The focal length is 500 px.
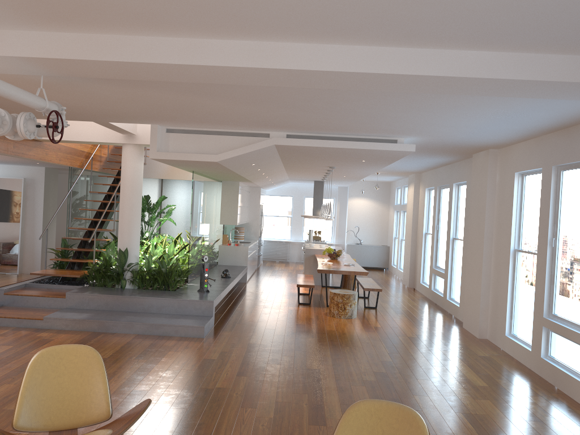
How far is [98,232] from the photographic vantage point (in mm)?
8941

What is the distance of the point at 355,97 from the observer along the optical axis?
4.36 meters

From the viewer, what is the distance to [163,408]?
4158mm

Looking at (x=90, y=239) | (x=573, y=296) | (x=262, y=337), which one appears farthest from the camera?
(x=90, y=239)

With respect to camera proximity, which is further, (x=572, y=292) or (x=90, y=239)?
(x=90, y=239)

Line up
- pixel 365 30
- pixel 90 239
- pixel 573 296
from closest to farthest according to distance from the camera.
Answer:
pixel 365 30, pixel 573 296, pixel 90 239

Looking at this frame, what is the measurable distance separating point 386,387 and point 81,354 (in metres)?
2.95

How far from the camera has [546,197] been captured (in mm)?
5651

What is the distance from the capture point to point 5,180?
428 inches

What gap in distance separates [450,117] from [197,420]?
366cm

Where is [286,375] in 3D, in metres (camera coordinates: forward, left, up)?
(5.16, 0.04, -1.62)

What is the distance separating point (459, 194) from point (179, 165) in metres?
5.02

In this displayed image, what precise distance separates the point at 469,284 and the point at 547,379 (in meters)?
2.36

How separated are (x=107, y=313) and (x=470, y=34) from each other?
228 inches

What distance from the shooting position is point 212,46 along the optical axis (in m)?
3.32

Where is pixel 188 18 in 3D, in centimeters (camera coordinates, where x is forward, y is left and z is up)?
(298, 60, 118)

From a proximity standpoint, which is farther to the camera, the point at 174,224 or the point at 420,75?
the point at 174,224

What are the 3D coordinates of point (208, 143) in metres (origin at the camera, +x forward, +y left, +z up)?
(6.61, 1.07, 0.98)

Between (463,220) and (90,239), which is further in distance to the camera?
(463,220)

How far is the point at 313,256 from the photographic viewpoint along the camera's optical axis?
1153 cm

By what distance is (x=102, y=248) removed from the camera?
8741 mm

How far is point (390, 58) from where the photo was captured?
130 inches

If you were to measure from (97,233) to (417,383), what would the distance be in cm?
621
